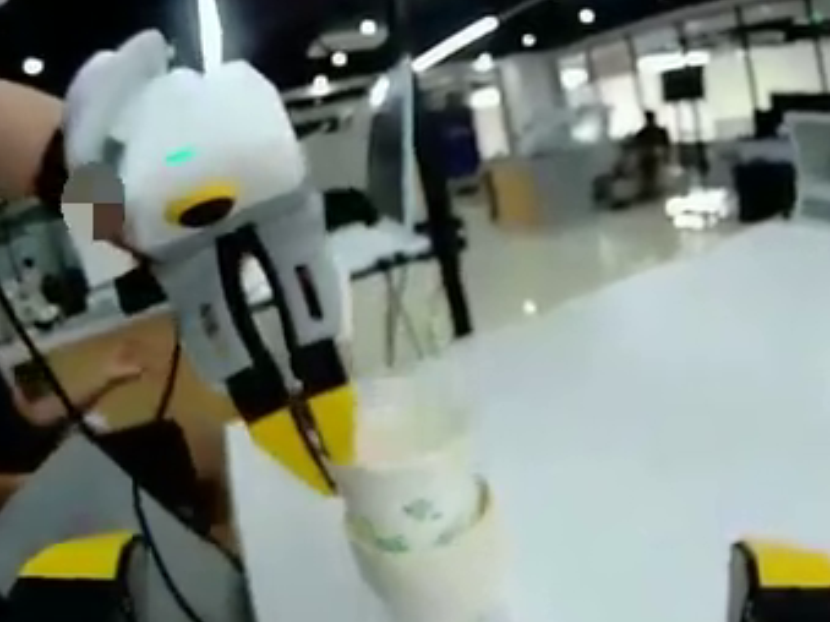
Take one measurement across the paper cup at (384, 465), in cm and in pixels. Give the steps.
True size ≈ 5.9 cm
Endpoints: (333, 473), (472, 454)
Size in the image = √((472 − 333)² + (473 − 454)²) = 140 px
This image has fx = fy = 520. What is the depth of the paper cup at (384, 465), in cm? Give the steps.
Distance from the camera = focal length × true size ÷ size in the image = 520 × 5.9 ÷ 140 = 21.9 cm
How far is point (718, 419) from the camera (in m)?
0.418
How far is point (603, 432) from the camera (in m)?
0.450
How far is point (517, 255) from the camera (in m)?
4.626
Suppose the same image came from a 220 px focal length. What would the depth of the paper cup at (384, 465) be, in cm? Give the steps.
Distance from the camera = focal length × true size ÷ size in the image = 220 × 5.9 ÷ 140 = 9.3 cm
